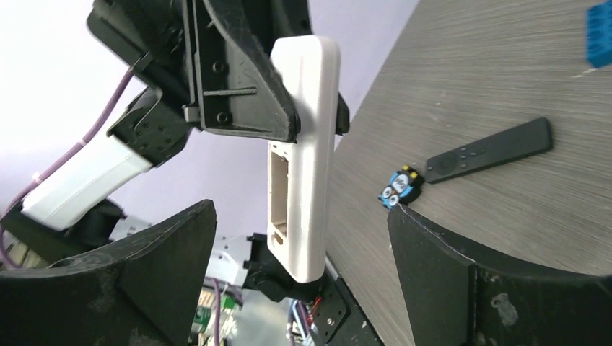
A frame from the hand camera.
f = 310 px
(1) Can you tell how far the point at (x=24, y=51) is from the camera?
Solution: Approx. 57.9cm
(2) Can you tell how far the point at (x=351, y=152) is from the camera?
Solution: Approx. 65.9cm
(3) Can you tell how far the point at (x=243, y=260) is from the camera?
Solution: Approx. 46.1cm
